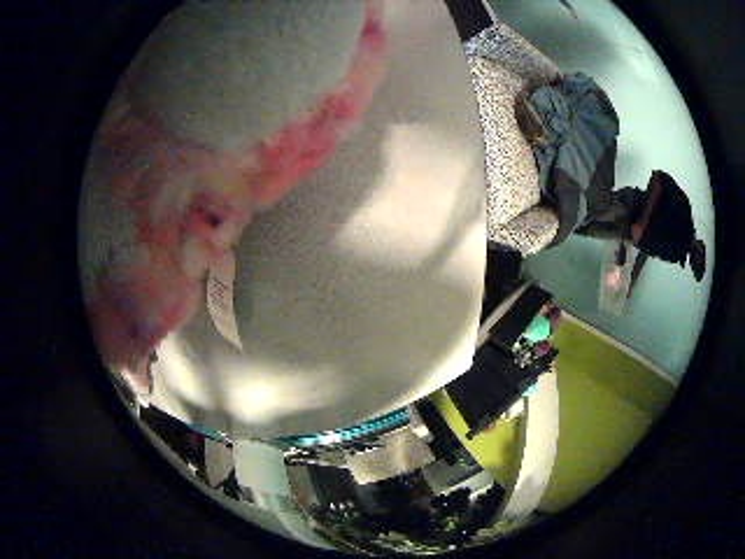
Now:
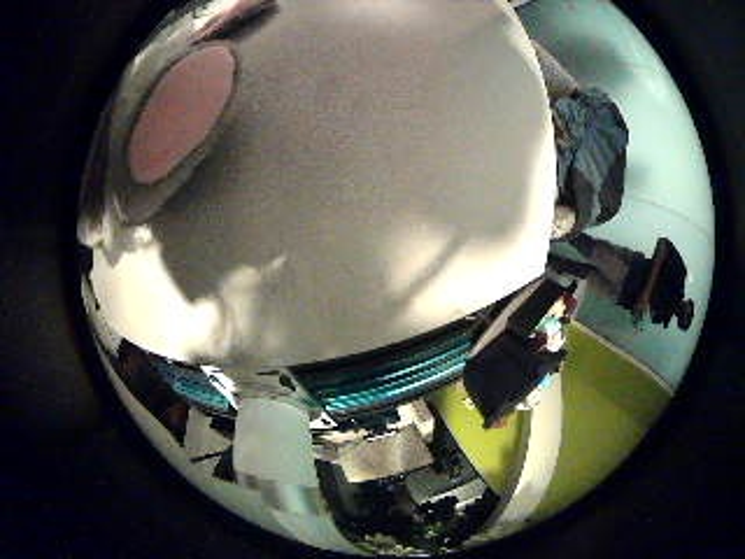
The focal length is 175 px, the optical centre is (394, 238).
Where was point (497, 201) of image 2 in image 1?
[346, 376]
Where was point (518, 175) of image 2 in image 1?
[379, 344]
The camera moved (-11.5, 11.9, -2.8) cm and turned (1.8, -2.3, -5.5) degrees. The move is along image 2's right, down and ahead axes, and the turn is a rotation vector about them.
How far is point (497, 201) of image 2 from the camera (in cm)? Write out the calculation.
Same point in image 1: (346, 376)
Lens distortion: too large to triangulate
Depth by eye ≈ 12.0 cm
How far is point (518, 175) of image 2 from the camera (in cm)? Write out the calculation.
Same point in image 1: (379, 344)
Lens distortion: too large to triangulate
Depth by eye ≈ 12.2 cm
